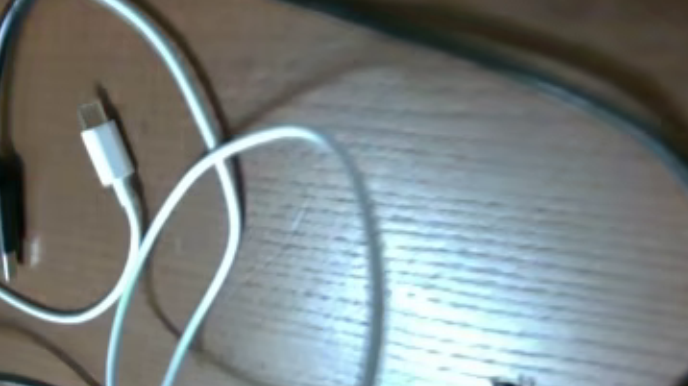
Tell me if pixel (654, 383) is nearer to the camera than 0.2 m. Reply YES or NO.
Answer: YES.
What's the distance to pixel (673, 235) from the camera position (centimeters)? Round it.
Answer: 15
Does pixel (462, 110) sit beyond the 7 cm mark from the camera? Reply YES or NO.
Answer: YES.
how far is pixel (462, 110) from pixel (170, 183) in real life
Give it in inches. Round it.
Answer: 3
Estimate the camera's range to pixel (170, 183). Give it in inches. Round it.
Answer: 7
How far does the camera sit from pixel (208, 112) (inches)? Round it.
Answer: 7
